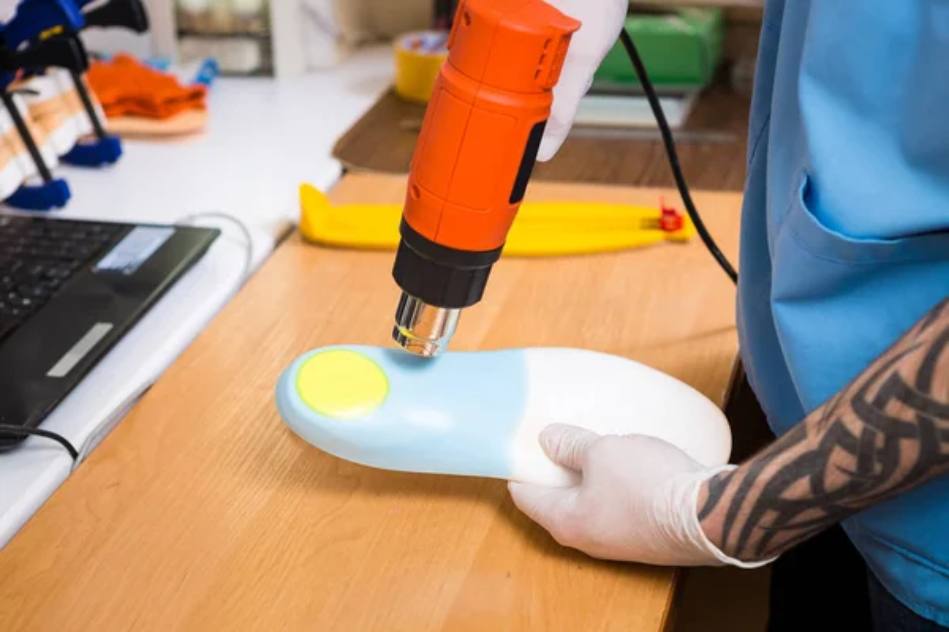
The picture puts the orange cloth at (141, 90) at a depth of 151 cm.
Judging by eye, the orthopedic insole at (486, 410) is 99 cm from the camera.
The 3D distance between the heat gun nozzle at (423, 326) and the white latex glove at (623, 501) comes to 15 cm.
The distance between the lens and the white latex glove at (623, 501) is 93 cm.
Pixel (829, 256) lies at roughly 90 cm from the camera.
